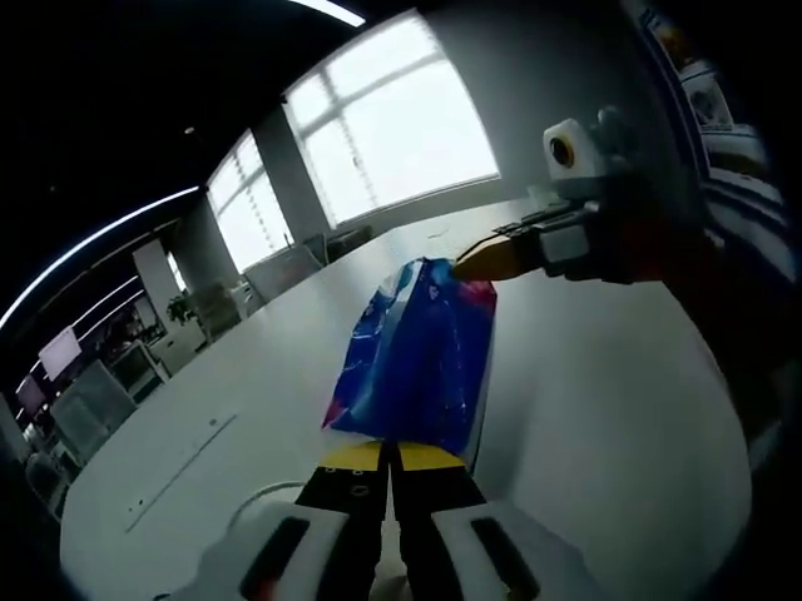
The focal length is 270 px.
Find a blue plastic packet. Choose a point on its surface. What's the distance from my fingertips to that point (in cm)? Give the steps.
Where the fingertips would meet: pixel (390, 419), depth ≈ 12.4 cm
Blue plastic packet: pixel (407, 387), depth ≈ 12.2 cm
Ahead = object depth − fingertip depth = 12.2 − 12.4 = -0.2 cm
Right of the fingertips ≈ 0.8 cm
Down from the fingertips ≈ -1.7 cm
Straight-line distance = √(ahead² + right² + down²) = √((-0.2)² + 0.8² + (-1.7)²) = 1.9 cm
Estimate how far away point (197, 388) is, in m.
0.469
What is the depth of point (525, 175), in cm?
161.4
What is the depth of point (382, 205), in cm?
238.4
